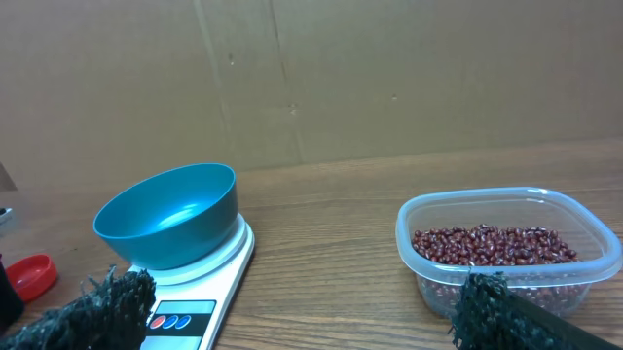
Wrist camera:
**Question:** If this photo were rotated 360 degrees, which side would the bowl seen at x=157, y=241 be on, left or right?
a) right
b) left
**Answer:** b)

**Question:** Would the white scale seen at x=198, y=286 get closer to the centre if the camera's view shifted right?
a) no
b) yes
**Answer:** a)

